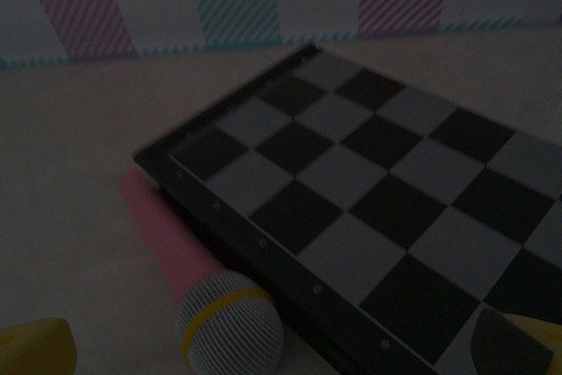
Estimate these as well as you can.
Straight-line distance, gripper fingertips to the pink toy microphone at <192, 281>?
12.7 cm.
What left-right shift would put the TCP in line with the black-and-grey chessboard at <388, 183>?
6.8 cm right.
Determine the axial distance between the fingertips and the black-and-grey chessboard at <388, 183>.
14.7 cm.
